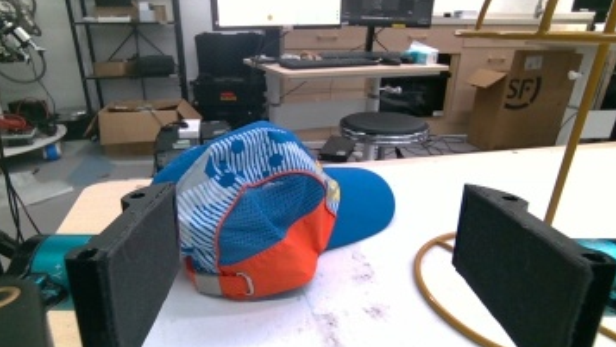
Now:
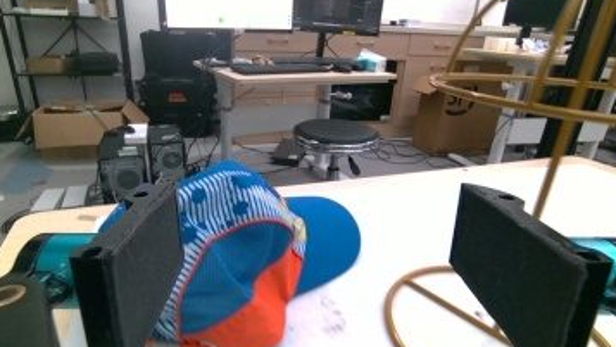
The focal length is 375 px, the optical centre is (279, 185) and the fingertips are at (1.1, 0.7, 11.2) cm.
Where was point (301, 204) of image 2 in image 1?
[337, 173]
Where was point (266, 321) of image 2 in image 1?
[297, 260]
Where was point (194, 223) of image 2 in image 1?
[233, 171]
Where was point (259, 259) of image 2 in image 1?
[292, 207]
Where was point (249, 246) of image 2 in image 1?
[283, 194]
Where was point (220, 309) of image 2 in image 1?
[255, 244]
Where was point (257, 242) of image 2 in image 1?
[291, 191]
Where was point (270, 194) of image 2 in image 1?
[304, 151]
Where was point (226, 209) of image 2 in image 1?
[263, 161]
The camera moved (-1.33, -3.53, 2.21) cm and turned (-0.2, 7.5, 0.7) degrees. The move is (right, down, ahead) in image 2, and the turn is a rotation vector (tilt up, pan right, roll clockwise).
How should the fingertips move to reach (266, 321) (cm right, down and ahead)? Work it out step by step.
Match in image 1: (297, 260)
Lens distortion: small
Corrected for the turn = (297, 260) rotated by (0.2, -7.5, -0.7) degrees = (249, 259)
Parallax in y = 259 - 321 = -62 px
Pixels from centre = 259 - 185 = 74 px
Depth = (focal length × move down - pixels from centre × move ahead) / parallax = (375 × (-3.53) - 74 × 2.21) / (-62) = (-1323.75 - 163.54) / (-62) = -1487.29 / (-62) = 24.0 cm
Right of the camera = (x - centre x) × depth / focal length = (266 - 279) × 24.0 / 375 = -0.8 cm
Down from the camera = (y - centre y) × depth / focal length = (321 - 185) × 24.0 / 375 = 8.7 cm
From the fingertips = (right, down, depth) - fingertips = (-0.8, 8.7, 24.0) - (1.1, 0.7, 11.2) = (-1.9, 8.0, 12.8) cm
Is that point where the fingertips would close? no
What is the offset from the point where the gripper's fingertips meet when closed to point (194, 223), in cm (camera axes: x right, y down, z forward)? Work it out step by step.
Match in image 1: (233, 171)
Lens distortion: small
Corrected for the turn = (233, 171) rotated by (0.2, -7.5, -0.7) degrees = (182, 170)
Parallax in y = 170 - 223 = -53 px
Pixels from centre = 170 - 185 = -15 px
Depth = (focal length × move down - pixels from centre × move ahead) / parallax = (375 × (-3.53) - (-15) × 2.21) / (-53) = (-1323.75 - (-33.15)) / (-53) = -1290.6 / (-53) = 24.4 cm
Right of the camera = (x - centre x) × depth / focal length = (194 - 279) × 24.4 / 375 = -5.5 cm
Down from the camera = (y - centre y) × depth / focal length = (223 - 185) × 24.4 / 375 = 2.5 cm
From the fingertips = (right, down, depth) - fingertips = (-5.5, 2.5, 24.4) - (1.1, 0.7, 11.2) = (-6.6, 1.8, 13.2) cm
Is that point where the fingertips would close? no
